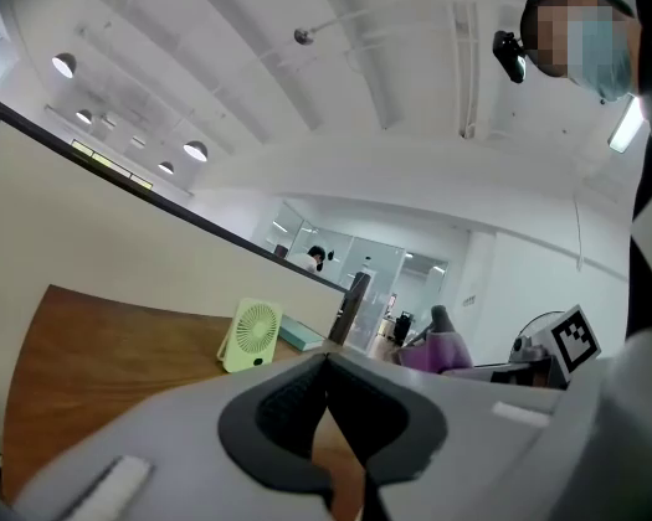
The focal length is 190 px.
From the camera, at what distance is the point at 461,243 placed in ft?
10.941

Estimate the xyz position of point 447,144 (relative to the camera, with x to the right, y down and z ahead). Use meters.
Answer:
(1.688, -1.629, 2.098)

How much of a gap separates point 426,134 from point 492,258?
202.4 centimetres

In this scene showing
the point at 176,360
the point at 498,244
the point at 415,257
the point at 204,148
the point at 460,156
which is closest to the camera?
the point at 176,360

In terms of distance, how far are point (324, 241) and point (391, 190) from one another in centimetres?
277.9

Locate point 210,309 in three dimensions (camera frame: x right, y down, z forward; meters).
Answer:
(-0.381, 0.161, 0.551)

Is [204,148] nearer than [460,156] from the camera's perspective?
No

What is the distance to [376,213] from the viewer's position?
411.0cm

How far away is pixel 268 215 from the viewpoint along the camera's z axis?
375.7 cm

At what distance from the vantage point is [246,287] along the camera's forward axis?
0.661 metres

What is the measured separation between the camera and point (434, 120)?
7.091ft

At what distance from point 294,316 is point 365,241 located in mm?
3697

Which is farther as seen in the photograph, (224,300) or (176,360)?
(224,300)

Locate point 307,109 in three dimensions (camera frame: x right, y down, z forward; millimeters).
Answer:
(-355, -2855, 2984)

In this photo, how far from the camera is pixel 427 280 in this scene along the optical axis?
372.7 cm

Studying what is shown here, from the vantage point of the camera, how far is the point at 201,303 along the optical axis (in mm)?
520

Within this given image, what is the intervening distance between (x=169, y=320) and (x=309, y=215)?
4582 mm

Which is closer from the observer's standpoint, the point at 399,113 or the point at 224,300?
the point at 224,300

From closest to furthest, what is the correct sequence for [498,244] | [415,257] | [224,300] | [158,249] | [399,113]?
1. [158,249]
2. [224,300]
3. [498,244]
4. [399,113]
5. [415,257]

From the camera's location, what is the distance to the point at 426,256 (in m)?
3.616

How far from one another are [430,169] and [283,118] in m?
2.974

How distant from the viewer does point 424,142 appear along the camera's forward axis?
227.4cm

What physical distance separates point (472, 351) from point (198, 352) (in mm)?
2054
